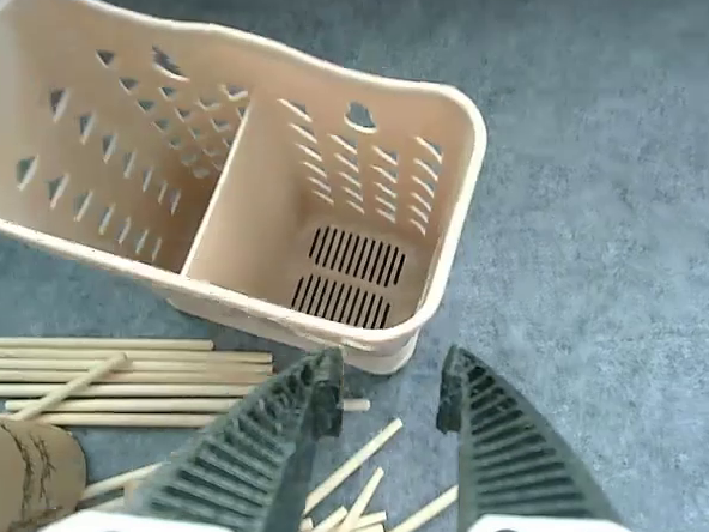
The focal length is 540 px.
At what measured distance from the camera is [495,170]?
0.310 metres

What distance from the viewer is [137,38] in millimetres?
176

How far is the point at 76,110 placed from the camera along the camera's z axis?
202 mm

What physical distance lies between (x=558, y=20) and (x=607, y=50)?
0.115ft

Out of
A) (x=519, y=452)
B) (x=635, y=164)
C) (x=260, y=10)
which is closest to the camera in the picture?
(x=519, y=452)

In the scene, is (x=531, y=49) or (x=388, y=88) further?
(x=531, y=49)

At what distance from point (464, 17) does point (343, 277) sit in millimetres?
181

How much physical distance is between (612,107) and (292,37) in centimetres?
19.8

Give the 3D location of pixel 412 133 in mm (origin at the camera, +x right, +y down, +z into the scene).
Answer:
(19, -44, 180)

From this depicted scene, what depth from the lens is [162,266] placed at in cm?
28.9

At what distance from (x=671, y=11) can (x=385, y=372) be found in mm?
281

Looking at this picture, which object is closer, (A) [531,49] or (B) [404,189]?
(B) [404,189]

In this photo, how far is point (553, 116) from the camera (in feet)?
1.033

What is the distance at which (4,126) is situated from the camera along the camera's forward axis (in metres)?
0.177

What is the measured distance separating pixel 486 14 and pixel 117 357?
11.53 inches

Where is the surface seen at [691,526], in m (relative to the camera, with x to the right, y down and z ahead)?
(0.167, 0.129, 0.262)

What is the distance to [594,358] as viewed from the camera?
0.284 metres

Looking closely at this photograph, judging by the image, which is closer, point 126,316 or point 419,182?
point 419,182

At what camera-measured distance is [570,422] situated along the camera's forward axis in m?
0.277

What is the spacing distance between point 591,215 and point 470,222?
0.224 feet

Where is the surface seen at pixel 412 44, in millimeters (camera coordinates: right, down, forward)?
(36, -136, 330)

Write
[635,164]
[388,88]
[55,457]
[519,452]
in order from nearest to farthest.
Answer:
[519,452] → [388,88] → [55,457] → [635,164]

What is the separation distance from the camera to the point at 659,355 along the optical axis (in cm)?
28.2
